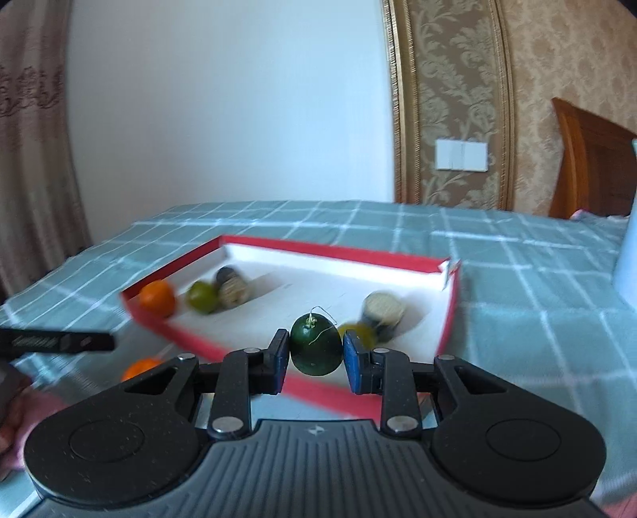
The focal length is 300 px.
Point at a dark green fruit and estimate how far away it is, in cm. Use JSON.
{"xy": [317, 350], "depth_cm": 13.2}
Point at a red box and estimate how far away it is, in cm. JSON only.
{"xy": [450, 315], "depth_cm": 21.4}
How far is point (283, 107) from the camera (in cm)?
80.7
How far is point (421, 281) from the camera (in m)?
0.305
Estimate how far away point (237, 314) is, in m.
0.291
